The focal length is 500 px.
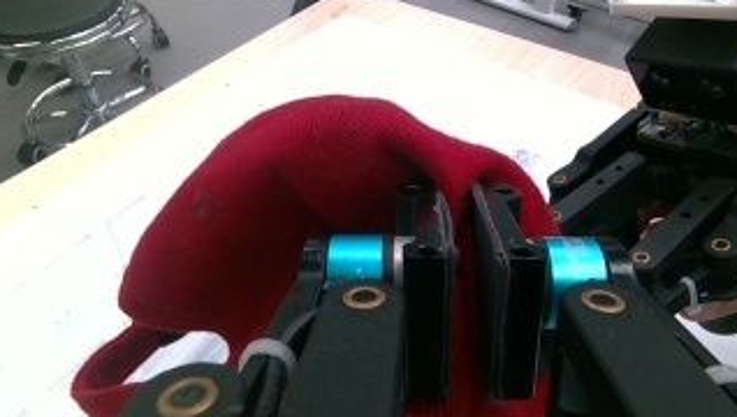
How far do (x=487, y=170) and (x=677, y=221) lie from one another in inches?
3.61

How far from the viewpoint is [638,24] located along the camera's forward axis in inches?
77.10

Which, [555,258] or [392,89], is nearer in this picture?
[555,258]

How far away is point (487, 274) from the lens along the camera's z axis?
8.5 centimetres

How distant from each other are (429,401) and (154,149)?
16.66 inches

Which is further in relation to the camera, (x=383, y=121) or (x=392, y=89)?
(x=392, y=89)

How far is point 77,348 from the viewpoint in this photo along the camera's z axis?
324 millimetres

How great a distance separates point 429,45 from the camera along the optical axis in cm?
57.7

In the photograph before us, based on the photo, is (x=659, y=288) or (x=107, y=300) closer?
(x=659, y=288)

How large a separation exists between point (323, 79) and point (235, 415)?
1.639ft

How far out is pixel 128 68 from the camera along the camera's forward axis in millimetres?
1648

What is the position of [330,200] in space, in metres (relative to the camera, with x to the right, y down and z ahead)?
(-0.008, -0.002, 0.115)

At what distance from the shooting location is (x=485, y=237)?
8.7 cm

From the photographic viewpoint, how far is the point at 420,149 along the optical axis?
10.0cm

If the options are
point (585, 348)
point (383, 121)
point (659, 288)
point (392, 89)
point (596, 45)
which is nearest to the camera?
point (585, 348)

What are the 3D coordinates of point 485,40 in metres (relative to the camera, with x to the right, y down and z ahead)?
(0.147, -0.211, 0.617)

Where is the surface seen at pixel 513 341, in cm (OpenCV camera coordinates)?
(2.4, 2.2, 8.1)

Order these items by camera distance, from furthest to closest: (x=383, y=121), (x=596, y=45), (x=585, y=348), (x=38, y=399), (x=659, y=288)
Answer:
(x=596, y=45), (x=38, y=399), (x=659, y=288), (x=383, y=121), (x=585, y=348)

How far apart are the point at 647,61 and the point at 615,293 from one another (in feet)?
0.456

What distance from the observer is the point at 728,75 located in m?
0.152

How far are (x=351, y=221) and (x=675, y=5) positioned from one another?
0.445 ft

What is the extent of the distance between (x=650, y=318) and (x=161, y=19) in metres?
2.192

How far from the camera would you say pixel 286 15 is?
1.992 metres
